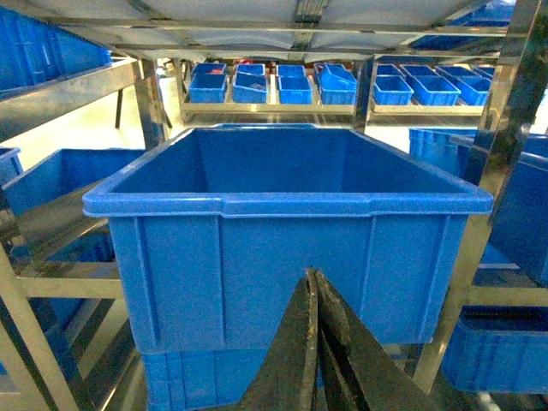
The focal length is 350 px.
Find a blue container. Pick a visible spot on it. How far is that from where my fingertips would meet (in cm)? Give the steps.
Where the fingertips would meet: pixel (311, 291), depth ≈ 10.0 cm
Blue container: pixel (282, 203), depth ≈ 27.9 cm
Forward = object depth - fingertip depth = 27.9 - 10.0 = 17.9 cm
Right of the fingertips ≈ -0.7 cm
Down from the fingertips ≈ -3.0 cm
Straight-line distance = √(forward² + right² + down²) = √(17.9² + (-0.7)² + (-3.0)²) = 18.2 cm
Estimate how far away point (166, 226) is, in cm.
29.0
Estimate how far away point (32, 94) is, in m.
0.600
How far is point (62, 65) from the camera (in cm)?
77.5
